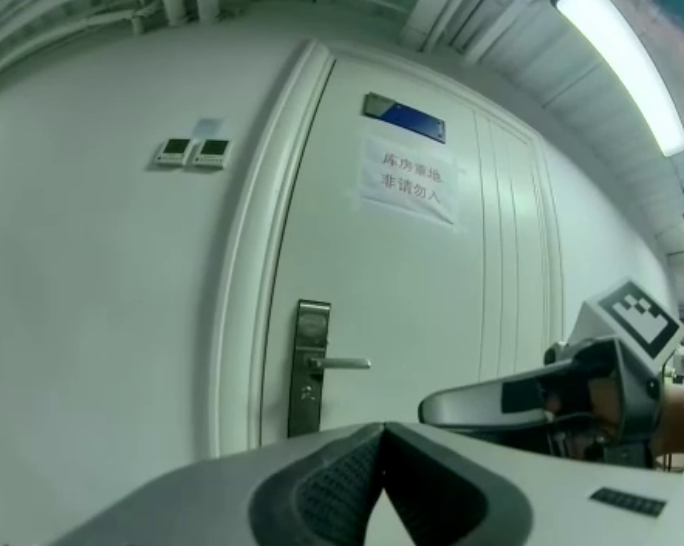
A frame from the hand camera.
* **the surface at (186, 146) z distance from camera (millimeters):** 538
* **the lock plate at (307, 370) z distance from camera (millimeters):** 467
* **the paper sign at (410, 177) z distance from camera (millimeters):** 635
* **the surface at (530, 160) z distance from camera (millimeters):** 789
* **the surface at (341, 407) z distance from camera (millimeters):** 467
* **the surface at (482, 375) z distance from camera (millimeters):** 542
